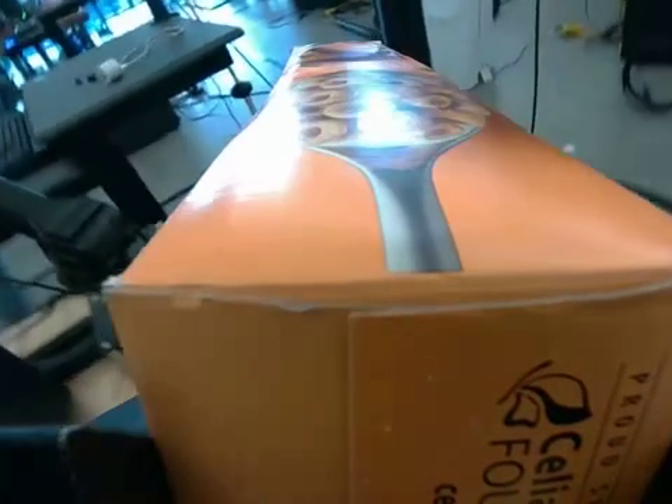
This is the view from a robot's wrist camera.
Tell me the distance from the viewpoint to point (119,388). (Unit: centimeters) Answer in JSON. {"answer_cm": 52.2}
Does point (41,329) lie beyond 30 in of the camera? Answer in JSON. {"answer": false}
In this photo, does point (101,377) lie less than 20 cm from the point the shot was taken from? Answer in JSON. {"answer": false}
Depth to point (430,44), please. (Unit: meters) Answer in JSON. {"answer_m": 2.392}
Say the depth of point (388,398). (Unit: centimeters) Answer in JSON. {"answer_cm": 4.2}
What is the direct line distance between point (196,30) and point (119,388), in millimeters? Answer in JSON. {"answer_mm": 856}
